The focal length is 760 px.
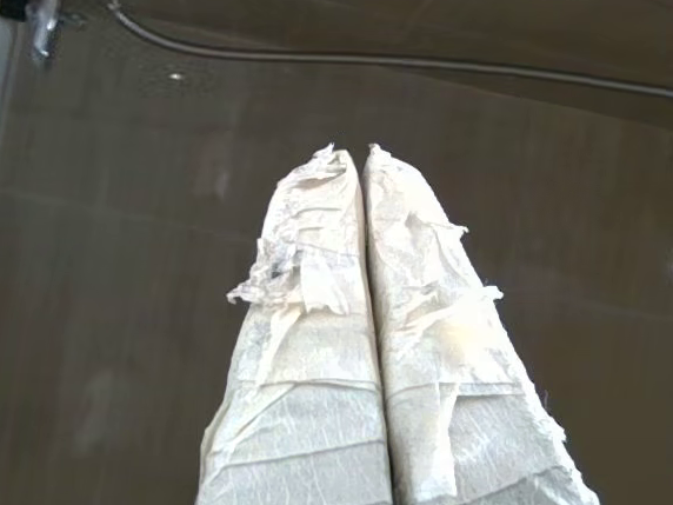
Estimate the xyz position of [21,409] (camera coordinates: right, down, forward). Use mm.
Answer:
(-497, 246, 1176)

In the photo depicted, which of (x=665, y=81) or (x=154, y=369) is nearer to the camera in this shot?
(x=665, y=81)

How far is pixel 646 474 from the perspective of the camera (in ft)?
4.367

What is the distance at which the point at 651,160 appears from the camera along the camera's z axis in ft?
4.248

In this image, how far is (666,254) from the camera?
1.311 metres

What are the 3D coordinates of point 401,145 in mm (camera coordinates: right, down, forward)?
(102, -174, 1234)

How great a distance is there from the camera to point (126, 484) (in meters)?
1.210

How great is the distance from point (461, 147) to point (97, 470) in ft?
2.564

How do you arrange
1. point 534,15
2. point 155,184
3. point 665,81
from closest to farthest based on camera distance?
point 534,15 < point 665,81 < point 155,184

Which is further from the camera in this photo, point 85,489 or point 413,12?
point 85,489

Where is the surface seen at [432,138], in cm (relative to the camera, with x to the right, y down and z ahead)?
(15.2, -18.6, 124.1)

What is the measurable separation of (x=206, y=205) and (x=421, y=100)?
386 millimetres

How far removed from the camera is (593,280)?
1.295 meters

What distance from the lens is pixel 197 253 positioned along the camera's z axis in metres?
1.206

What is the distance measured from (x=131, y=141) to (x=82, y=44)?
0.552ft

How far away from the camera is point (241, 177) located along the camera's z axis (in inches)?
47.56

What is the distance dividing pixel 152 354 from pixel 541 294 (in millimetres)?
644

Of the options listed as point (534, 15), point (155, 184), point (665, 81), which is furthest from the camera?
point (155, 184)

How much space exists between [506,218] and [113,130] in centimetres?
65.0

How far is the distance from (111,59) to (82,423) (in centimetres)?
57.6

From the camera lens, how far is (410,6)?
2.874 feet

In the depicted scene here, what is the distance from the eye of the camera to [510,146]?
1.258m
